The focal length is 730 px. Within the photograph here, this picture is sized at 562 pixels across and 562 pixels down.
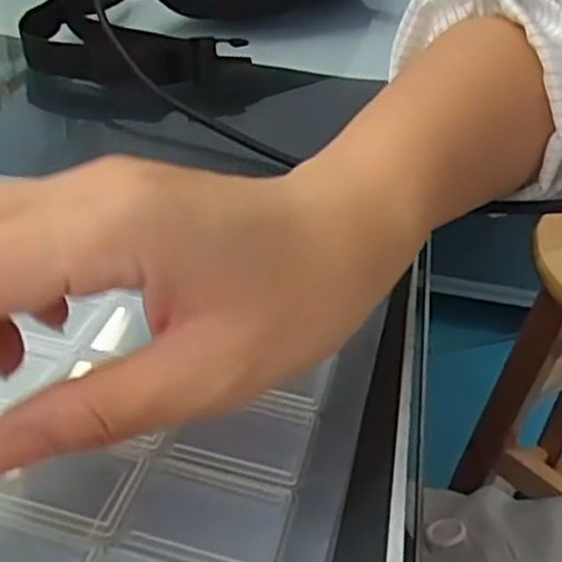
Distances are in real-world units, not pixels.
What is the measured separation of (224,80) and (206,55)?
0.02m

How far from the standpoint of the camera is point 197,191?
178 mm

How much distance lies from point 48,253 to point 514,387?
66.8 centimetres

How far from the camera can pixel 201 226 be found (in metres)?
0.17

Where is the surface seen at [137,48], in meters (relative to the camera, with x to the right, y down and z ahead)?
(-0.094, -0.152, 0.465)

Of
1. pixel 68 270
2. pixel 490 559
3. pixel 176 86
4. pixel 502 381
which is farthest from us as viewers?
pixel 502 381

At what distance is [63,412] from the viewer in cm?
18.0

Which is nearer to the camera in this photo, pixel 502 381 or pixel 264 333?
pixel 264 333

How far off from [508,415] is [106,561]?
64.6 cm

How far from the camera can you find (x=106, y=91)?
465 millimetres

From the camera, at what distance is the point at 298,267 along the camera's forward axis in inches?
7.44

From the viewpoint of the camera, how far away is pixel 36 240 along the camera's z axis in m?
0.17

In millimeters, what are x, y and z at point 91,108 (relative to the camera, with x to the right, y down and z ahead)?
(-125, -114, 474)

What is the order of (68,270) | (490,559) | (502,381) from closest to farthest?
(68,270), (490,559), (502,381)

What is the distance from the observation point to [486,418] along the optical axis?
78.7 cm

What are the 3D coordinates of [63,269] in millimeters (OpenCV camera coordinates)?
(-49, -3, 165)

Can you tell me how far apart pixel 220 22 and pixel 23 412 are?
470 millimetres

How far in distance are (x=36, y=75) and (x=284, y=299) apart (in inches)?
14.08

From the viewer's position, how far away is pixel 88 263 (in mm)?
166

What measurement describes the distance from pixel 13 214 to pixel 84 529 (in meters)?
0.09

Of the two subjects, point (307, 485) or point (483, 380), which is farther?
point (483, 380)

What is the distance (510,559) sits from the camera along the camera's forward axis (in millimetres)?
362

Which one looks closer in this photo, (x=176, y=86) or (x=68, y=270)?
(x=68, y=270)
